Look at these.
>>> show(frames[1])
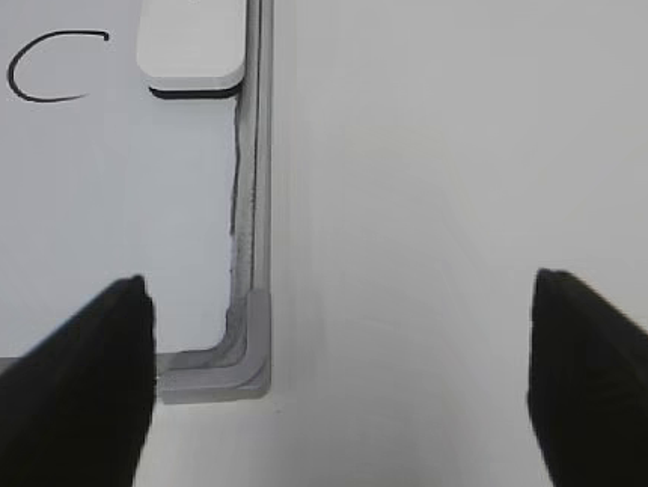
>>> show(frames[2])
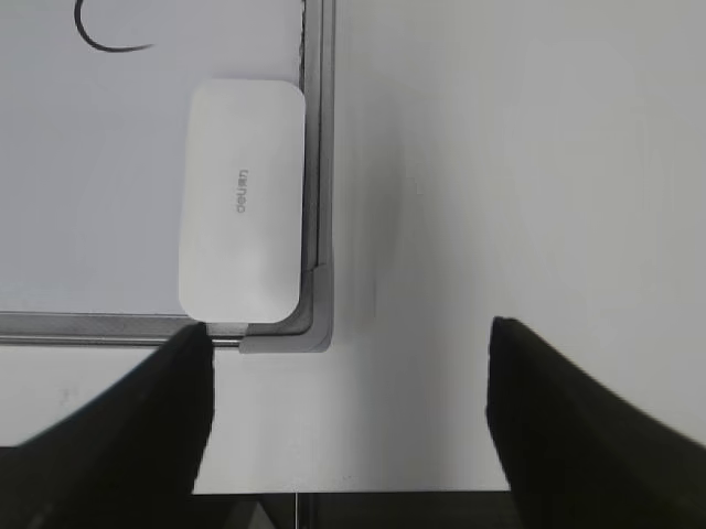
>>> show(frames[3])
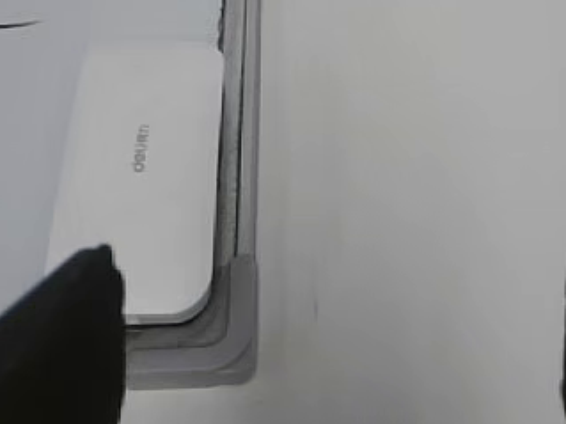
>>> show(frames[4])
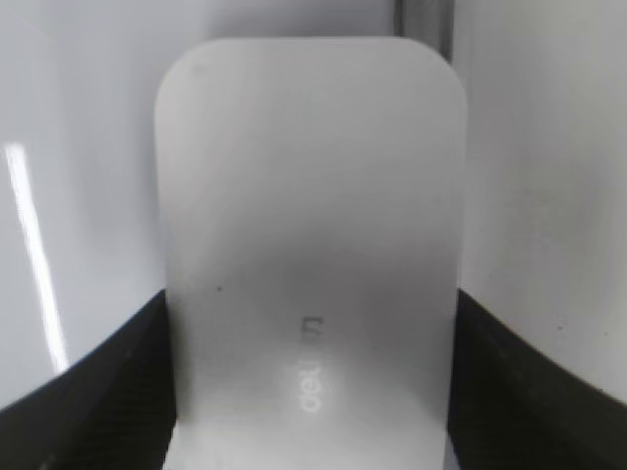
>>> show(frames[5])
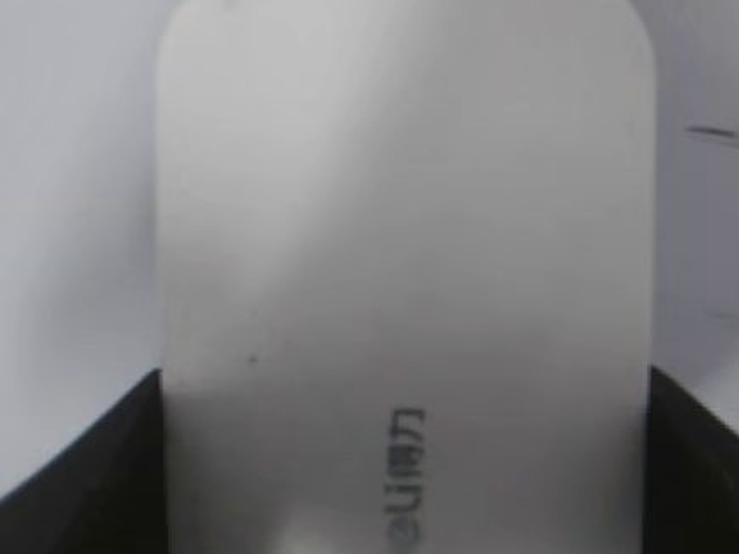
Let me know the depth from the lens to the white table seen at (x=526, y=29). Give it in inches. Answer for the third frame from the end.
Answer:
17.4
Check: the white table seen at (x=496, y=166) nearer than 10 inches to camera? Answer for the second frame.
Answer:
no
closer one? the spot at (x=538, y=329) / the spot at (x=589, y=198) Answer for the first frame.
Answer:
spot at (x=538, y=329)
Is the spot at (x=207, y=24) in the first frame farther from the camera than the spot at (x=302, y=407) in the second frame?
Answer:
yes
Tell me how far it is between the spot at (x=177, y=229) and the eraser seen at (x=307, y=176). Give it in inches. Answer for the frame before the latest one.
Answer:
1.1
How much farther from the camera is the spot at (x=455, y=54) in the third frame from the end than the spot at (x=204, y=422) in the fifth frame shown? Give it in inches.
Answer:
12.8
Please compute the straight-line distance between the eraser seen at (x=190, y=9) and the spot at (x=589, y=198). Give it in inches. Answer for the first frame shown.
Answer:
10.0
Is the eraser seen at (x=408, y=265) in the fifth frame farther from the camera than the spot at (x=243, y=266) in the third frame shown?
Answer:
no
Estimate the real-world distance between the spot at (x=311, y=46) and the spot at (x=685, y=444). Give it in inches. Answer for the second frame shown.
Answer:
11.8
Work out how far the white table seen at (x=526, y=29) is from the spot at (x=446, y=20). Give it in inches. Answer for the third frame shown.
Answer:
1.7
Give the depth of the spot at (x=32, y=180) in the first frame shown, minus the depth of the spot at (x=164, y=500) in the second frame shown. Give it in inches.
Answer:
12.1
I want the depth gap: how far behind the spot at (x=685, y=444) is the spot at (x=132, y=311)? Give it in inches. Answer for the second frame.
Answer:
8.9
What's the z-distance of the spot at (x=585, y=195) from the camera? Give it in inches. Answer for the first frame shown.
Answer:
16.0
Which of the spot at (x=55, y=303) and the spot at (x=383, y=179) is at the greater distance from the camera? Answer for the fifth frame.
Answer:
spot at (x=55, y=303)
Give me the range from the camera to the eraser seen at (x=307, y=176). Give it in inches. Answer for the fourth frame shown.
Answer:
3.9
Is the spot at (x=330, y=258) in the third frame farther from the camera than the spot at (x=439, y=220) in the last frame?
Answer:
yes
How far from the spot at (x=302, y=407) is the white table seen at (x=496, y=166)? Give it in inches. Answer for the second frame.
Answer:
7.1
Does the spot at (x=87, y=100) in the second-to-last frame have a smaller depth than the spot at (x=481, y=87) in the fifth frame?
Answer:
no
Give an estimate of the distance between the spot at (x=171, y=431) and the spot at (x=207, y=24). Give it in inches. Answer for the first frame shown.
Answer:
8.9
